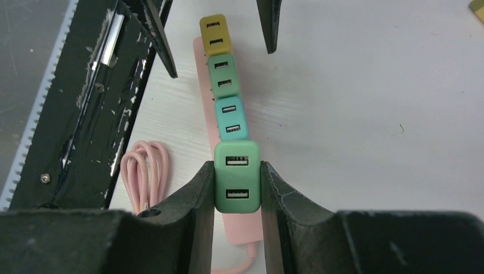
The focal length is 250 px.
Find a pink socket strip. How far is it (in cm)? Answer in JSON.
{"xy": [242, 225], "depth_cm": 24.7}
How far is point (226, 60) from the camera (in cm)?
22.4
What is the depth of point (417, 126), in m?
0.277
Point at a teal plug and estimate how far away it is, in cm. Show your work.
Location: (237, 153)
Edges: (237, 141), (237, 213)
Apparent size = 213 - 141 = 72 px
Physical size ≈ 3.9 cm
Depth = focal length × physical size / apparent size = 250 × 3.9 / 72 = 13.5 cm
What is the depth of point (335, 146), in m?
0.279
